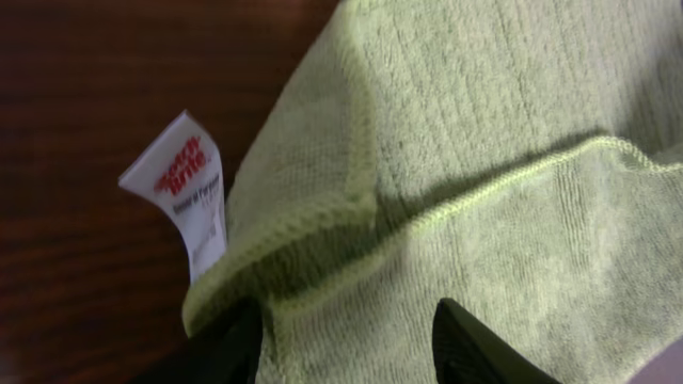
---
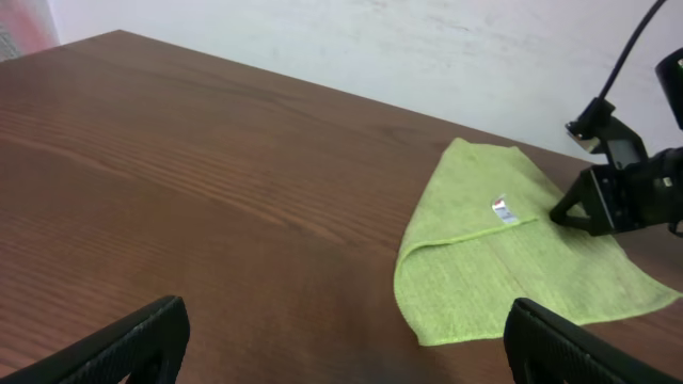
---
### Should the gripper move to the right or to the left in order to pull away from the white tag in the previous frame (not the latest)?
Right

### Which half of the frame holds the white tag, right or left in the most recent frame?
Right

